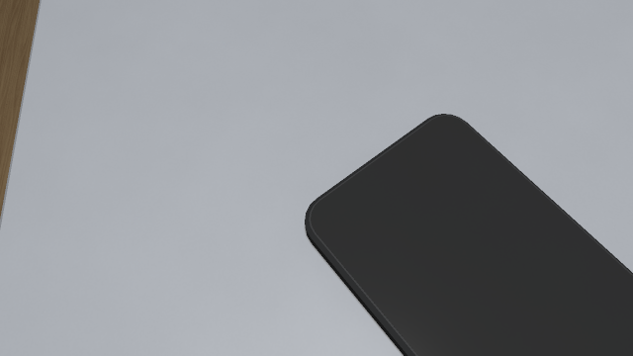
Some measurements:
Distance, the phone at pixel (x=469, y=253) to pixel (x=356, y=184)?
4.2 centimetres

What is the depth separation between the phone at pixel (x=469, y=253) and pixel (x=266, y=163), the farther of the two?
2.5 centimetres

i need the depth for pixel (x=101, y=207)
17.9 centimetres

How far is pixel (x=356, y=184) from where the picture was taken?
17.2 centimetres

